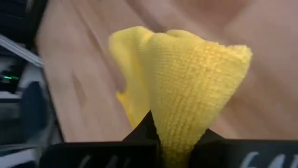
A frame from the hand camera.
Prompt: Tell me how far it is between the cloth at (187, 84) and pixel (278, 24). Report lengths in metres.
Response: I get 0.110 m.

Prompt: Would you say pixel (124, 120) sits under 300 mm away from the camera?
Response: yes

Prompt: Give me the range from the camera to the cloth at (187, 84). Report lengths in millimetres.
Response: The camera is 70 mm from the cloth at (187, 84).

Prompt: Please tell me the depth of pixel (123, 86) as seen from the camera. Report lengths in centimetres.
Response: About 22.8 cm.

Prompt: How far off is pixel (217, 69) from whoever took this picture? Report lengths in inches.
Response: Maybe 2.6 in.

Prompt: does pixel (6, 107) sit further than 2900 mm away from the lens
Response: no

